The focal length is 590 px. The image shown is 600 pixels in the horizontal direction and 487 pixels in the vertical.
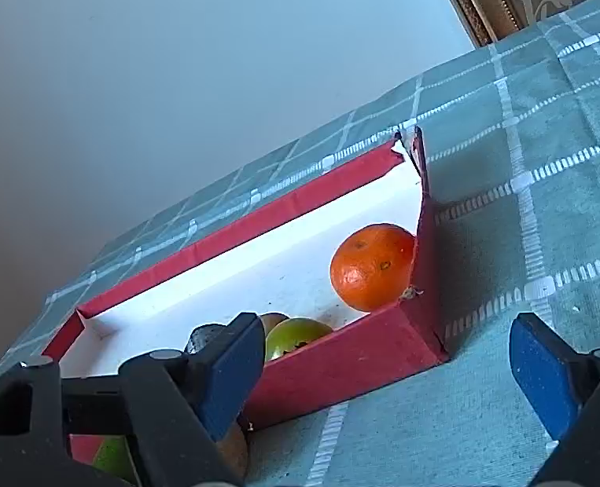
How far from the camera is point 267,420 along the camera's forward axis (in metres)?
0.25

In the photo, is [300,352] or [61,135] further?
[61,135]

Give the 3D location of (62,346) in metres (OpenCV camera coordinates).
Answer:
(-0.195, 0.086, 0.450)

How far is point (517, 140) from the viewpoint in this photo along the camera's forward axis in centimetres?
36.0

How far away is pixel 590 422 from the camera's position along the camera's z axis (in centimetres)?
6.9

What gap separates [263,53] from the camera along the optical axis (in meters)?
0.91

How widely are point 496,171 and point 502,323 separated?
14.6 centimetres

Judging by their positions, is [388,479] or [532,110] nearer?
[388,479]

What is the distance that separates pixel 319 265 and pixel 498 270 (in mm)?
136

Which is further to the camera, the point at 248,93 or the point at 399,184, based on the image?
the point at 248,93

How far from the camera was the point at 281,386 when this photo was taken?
236mm

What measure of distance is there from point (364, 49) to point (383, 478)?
816 millimetres

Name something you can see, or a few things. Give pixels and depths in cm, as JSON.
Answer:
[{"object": "orange", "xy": [374, 265], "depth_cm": 26.4}]

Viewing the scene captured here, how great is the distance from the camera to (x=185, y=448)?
70mm

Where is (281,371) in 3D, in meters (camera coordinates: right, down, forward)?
(-0.008, 0.051, 0.231)

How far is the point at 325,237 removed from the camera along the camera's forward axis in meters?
0.40

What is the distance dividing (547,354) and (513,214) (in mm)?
199

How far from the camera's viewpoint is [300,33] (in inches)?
35.34
